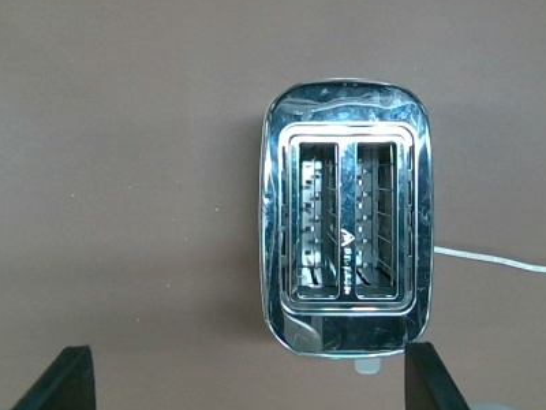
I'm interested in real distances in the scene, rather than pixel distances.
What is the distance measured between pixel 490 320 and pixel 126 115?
0.52 m

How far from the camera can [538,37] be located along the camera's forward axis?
2.087 ft

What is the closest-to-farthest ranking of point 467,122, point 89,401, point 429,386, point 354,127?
point 429,386
point 89,401
point 354,127
point 467,122

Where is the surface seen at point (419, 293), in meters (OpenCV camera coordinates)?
(0.132, 0.079, 0.481)

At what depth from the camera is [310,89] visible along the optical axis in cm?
47.0

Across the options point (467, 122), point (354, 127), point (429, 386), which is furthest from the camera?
point (467, 122)

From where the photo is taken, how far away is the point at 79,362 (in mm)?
145

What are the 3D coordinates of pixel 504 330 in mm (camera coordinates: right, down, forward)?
(285, 153, 657)

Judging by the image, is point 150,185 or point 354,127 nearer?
point 354,127

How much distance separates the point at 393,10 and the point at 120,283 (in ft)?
1.58

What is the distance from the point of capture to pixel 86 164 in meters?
0.66

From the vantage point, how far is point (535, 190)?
647mm

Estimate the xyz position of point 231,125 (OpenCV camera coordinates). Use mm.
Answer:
(-51, -100, 652)

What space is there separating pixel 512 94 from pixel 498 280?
0.23 metres

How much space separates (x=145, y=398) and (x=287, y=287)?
0.31 metres

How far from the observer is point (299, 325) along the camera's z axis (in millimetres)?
479

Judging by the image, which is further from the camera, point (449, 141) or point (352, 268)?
point (449, 141)

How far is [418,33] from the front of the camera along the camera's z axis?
0.64 meters

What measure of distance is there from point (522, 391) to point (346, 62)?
46.0 cm

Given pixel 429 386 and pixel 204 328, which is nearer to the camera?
pixel 429 386

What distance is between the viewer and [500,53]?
0.64m

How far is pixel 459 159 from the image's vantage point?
0.65 meters

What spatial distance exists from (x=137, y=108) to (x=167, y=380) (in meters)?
0.34
